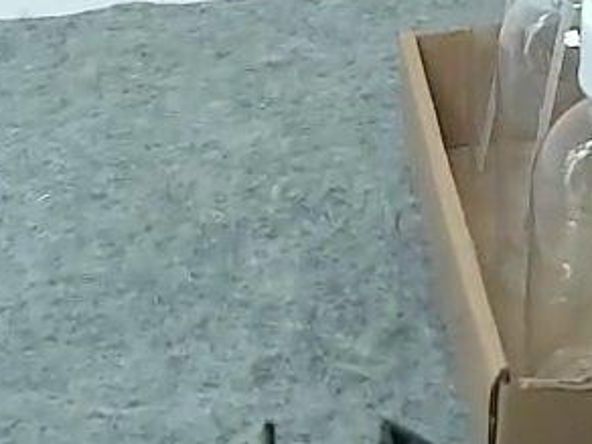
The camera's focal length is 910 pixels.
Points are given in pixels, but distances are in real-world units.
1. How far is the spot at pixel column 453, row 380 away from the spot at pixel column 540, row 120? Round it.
Around 8 centimetres
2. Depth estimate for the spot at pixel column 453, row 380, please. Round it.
Around 28 centimetres
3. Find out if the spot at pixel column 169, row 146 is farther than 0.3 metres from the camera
Yes
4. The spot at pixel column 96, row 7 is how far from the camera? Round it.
Around 54 centimetres
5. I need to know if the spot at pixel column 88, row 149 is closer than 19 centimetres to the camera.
No
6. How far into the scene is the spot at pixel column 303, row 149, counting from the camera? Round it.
Around 39 centimetres
